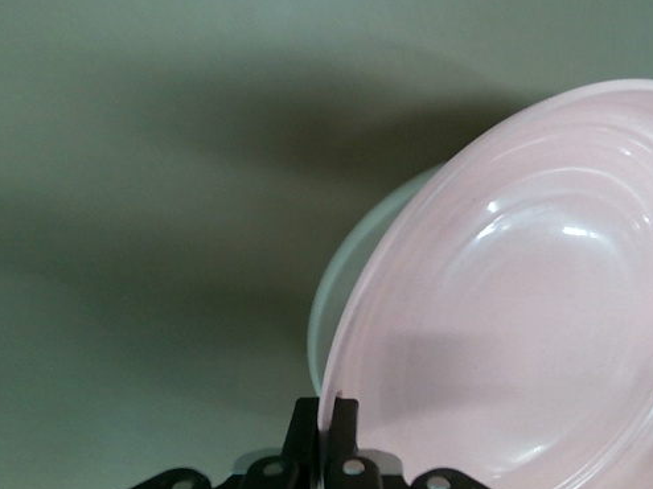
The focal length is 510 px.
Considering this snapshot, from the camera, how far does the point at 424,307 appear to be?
150 mm

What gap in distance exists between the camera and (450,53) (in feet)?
0.715

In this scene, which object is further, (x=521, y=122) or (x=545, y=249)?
(x=545, y=249)

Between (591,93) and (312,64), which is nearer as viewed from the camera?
(591,93)

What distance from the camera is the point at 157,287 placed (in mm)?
257

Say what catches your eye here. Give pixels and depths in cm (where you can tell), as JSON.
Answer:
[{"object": "pink plate", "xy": [565, 309], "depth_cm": 16.0}, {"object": "beige plate", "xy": [360, 249]}]

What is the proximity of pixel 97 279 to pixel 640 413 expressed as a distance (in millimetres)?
238

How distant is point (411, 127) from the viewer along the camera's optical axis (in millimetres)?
230

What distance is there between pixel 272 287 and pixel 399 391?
0.118 metres

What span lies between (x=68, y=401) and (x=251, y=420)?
9.8cm

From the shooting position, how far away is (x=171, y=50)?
0.214 metres

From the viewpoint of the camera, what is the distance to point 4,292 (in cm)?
25.5

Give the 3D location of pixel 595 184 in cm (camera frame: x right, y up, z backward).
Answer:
(8.0, 1.8, -14.7)

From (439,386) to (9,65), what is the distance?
0.210 meters

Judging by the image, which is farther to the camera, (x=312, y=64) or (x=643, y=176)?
(x=312, y=64)

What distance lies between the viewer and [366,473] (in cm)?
11.6

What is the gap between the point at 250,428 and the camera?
11.69 inches

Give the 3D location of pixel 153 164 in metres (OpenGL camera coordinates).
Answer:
(-0.077, 0.036, -0.233)
